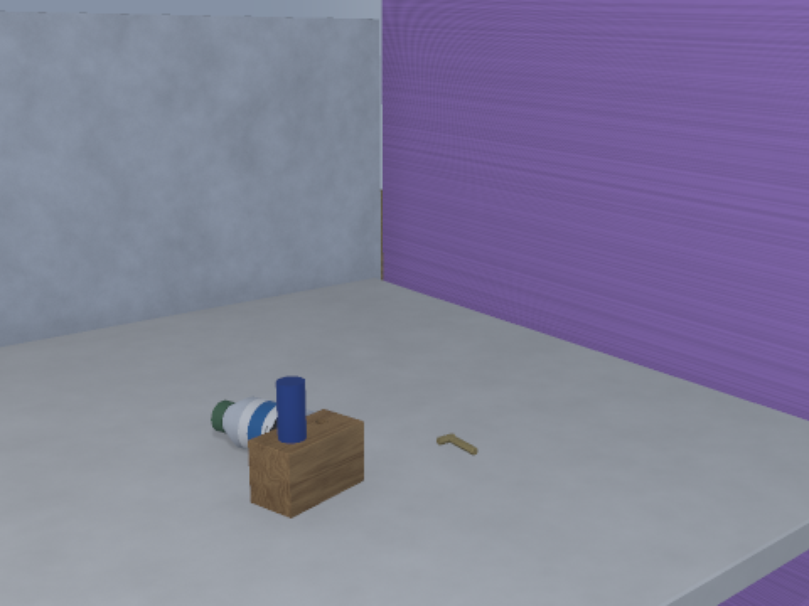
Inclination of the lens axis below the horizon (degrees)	16
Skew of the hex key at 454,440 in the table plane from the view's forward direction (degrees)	34
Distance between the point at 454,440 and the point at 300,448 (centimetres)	19.0
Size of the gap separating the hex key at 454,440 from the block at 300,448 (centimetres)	10.0
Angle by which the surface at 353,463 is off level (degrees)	90
